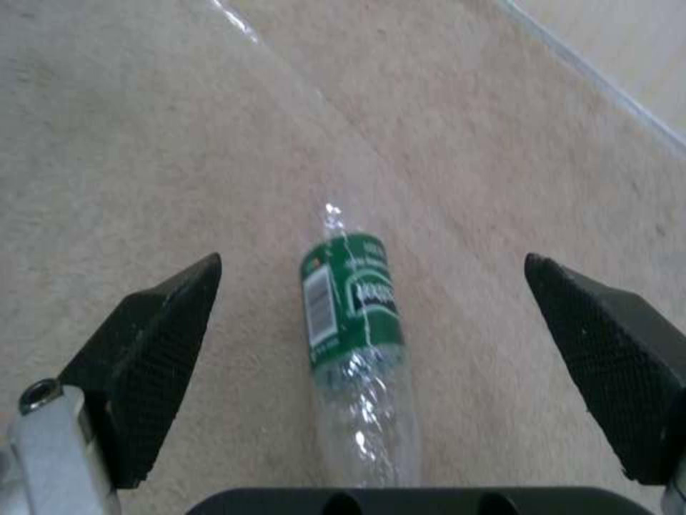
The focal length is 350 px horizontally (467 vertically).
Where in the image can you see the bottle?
(354, 336)

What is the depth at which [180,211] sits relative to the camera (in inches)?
9.29

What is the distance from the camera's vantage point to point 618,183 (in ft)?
1.18

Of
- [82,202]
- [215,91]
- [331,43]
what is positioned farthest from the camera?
[331,43]

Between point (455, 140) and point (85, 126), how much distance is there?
0.29 meters

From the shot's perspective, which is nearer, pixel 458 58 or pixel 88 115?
pixel 88 115

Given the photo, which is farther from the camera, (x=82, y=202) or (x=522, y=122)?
(x=522, y=122)

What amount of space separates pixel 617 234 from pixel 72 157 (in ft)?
1.44

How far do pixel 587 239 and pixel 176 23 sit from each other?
38.0 cm

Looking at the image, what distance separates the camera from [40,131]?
8.85 inches

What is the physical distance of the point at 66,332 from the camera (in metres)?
0.20

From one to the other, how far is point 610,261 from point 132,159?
38.1 cm

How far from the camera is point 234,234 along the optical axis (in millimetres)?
242

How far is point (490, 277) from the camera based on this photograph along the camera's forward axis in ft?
0.85

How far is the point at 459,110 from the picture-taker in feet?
1.13

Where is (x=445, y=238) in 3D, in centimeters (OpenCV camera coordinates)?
(7.6, -1.2, 26.4)

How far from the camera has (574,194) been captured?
330 millimetres

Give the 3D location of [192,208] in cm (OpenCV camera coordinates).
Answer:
(-10.4, -2.6, 23.9)
